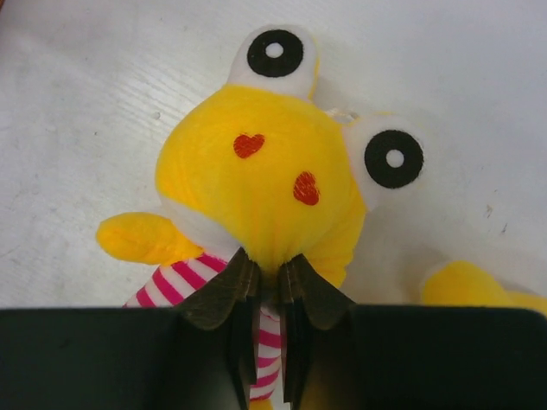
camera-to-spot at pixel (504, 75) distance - 20.5 centimetres
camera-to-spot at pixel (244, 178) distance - 12.2 centimetres
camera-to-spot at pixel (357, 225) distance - 14.9 centimetres
